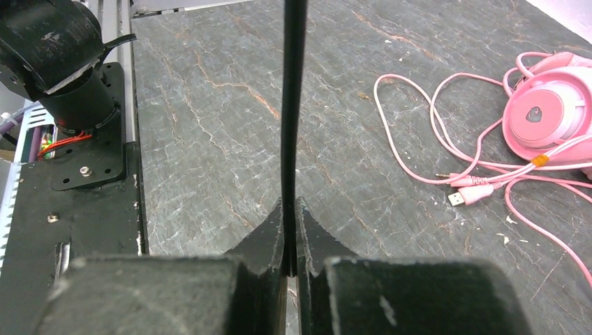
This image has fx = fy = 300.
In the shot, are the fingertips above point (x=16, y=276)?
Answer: Yes.
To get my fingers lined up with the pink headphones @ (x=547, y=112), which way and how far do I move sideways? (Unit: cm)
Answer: 25.5 cm to the right to line up with the pink headphones @ (x=547, y=112).
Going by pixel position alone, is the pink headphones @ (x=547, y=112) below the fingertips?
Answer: No.
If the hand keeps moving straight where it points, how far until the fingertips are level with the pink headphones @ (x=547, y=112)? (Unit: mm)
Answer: 152 mm forward.
